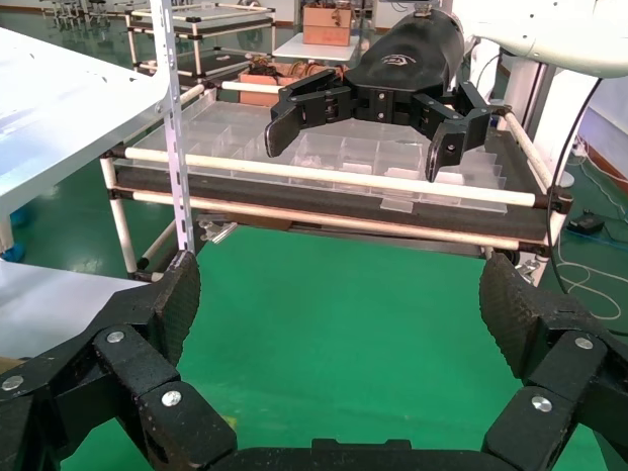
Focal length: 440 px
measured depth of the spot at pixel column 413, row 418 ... 53 cm.
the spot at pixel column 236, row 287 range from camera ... 71 cm.
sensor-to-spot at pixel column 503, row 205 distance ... 98 cm.
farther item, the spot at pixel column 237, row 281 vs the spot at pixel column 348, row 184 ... The spot at pixel column 348, row 184.
